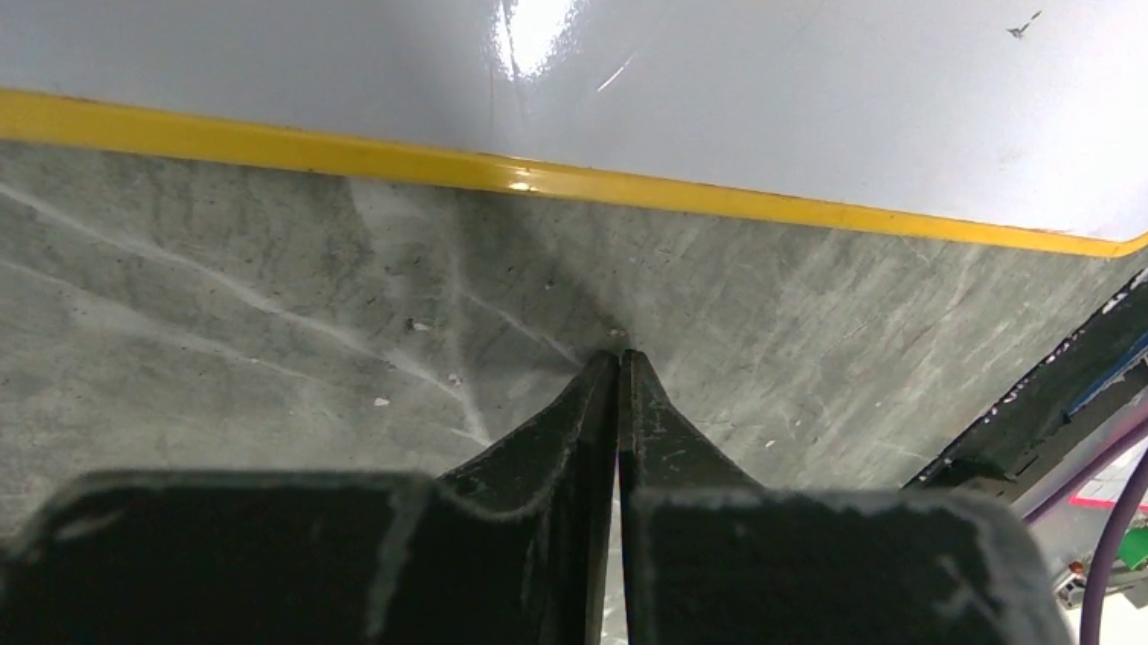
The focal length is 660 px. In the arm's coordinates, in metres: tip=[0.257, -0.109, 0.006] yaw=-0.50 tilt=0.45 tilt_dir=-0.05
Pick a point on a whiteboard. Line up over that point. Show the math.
Whiteboard: pixel (1011, 69)
Where the gripper would land: (615, 355)
Error right in the image ≈ 0.091 m
Error up in the image ≈ 0.055 m
Image right, in the arm's axes = (cos(yaw), sin(yaw)) = (cos(-0.50), sin(-0.50)) = (0.878, -0.479)
Image up, in the arm's axes = (-sin(yaw), cos(yaw)) = (0.479, 0.878)
Move = error right × image right + error up × image up = 0.091 × (0.878, -0.479) + 0.055 × (0.479, 0.878) = (0.106, 0.005) m
New position = tip + move = (0.257, -0.109) + (0.106, 0.005) = (0.363, -0.104) m
Distance to move = √(0.106² + 0.005²) = 0.106 m
Lined up to begin with (within 0.02 m)? 0.106 ≥ 0.02, so no
